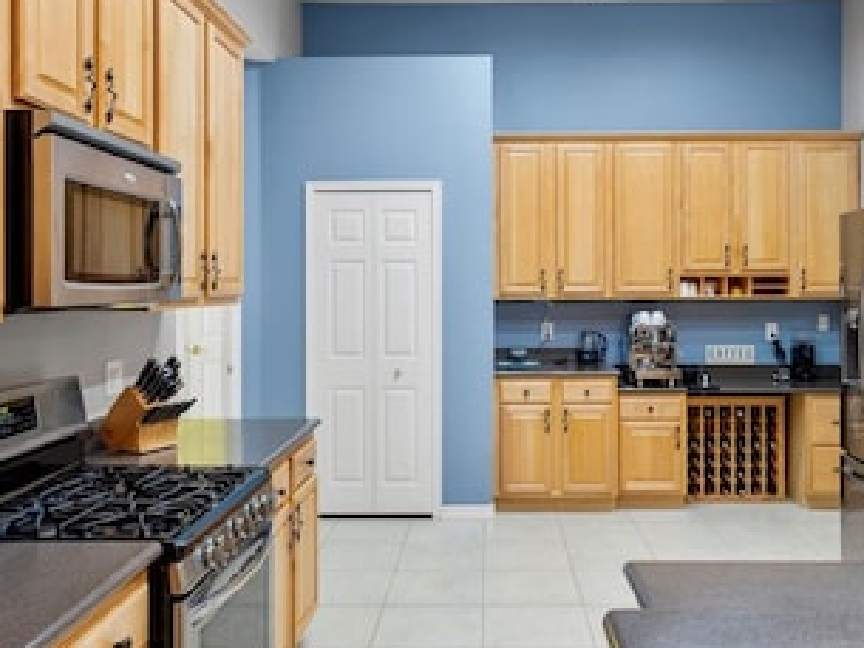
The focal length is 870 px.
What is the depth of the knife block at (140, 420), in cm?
285.0
